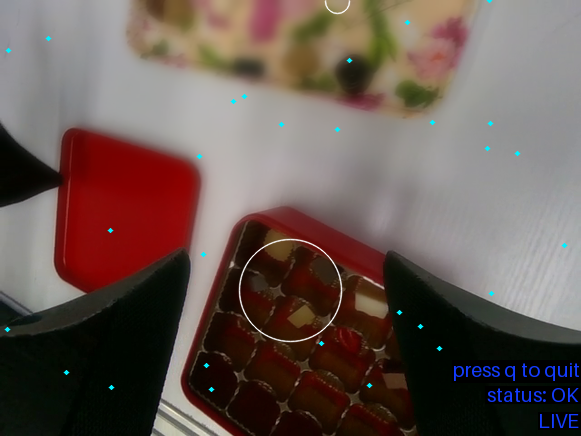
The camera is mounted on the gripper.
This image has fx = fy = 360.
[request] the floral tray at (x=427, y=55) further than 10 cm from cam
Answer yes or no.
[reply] Yes
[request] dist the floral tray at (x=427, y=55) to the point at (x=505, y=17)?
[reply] 5.1 cm
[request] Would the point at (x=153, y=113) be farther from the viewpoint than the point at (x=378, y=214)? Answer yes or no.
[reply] Yes
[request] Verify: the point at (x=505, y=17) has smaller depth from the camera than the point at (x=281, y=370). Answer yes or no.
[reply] Yes
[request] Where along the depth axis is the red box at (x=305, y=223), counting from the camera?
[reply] 27.8 cm
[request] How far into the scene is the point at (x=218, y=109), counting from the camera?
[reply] 32.5 cm
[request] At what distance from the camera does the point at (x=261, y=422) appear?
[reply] 30.0 cm
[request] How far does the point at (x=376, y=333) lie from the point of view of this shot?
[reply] 27.0 cm
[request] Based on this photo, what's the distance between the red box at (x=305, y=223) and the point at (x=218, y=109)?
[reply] 13.8 cm
